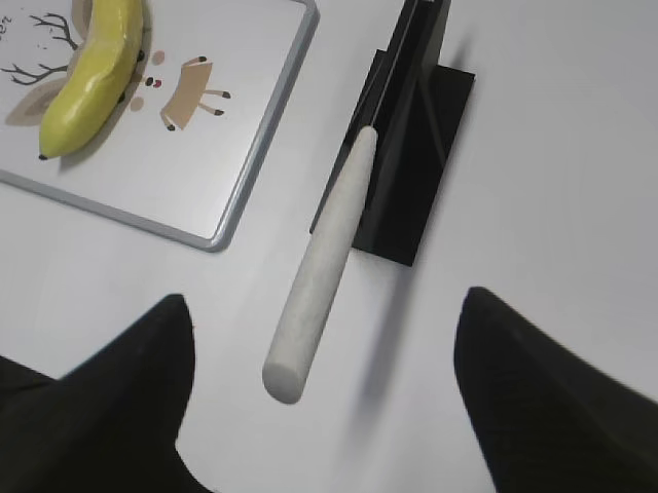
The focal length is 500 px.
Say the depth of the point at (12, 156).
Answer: About 40.7 centimetres.
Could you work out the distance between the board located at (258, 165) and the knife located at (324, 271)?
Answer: About 19.4 centimetres.
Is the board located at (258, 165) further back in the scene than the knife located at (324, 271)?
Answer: Yes.
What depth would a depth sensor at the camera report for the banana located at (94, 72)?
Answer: About 38.3 centimetres.
